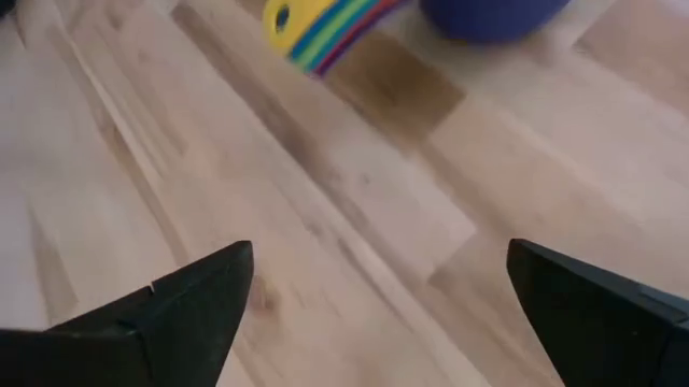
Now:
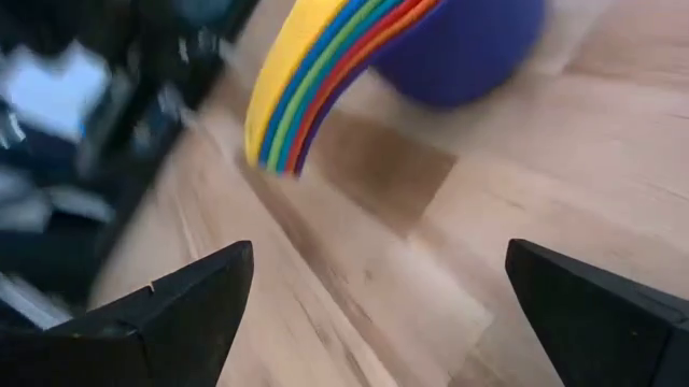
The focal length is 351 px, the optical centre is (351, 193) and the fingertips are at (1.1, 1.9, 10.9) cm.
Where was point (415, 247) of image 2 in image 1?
[415, 164]
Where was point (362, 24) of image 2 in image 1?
out of view
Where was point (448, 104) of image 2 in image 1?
[465, 39]
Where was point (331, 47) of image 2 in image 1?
out of view
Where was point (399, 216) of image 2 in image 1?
[402, 134]
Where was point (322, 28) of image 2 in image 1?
out of view
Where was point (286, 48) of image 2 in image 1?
out of view
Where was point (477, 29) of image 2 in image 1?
out of view
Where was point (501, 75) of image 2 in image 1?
[520, 33]
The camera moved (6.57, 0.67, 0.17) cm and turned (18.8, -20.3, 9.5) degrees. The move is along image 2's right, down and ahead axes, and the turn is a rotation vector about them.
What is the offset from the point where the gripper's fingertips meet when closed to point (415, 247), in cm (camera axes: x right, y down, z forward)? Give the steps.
Match in image 1: (415, 164)
Lens distortion: small
Corrected for the turn = (415, 164) rotated by (-18.8, 20.3, -9.5) degrees = (566, 262)
Parallax in x = 566 - 415 = 151 px
Pixels from centre = 566 - 351 = 215 px
Depth = (focal length * move right - pixels from centre * move ahead) / parallax = (351 * 6.57 - 215 * 0.17) / 151 = (2306.07 - 36.55) / 151 = 2269.52 / 151 = 15.0 cm
Right of the camera = (x - centre x) * depth / focal length = (415 - 351) * 15.0 / 351 = 2.7 cm
Down from the camera = (y - centre y) * depth / focal length = (247 - 193) * 15.0 / 351 = 2.3 cm
From the fingertips = (right, down, depth) - fingertips = (2.7, 2.3, 15.0) - (1.1, 1.9, 10.9) = (1.6, 0.4, 4.1) cm
Between the fingers? no
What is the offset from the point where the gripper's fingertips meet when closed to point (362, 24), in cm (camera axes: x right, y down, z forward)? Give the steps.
Match in image 1: out of view, so can't triangulate
Depth by eye ~ 12.1 cm
Right of the camera = (x - centre x) * depth / focal length = (362 - 351) * 12.1 / 351 = 0.4 cm
Down from the camera = (y - centre y) * depth / focal length = (24 - 193) * 12.1 / 351 = -5.8 cm
From the fingertips = (right, down, depth) - fingertips = (0.4, -5.8, 12.1) - (1.1, 1.9, 10.9) = (-0.7, -7.7, 1.2) cm
Between the fingers? no
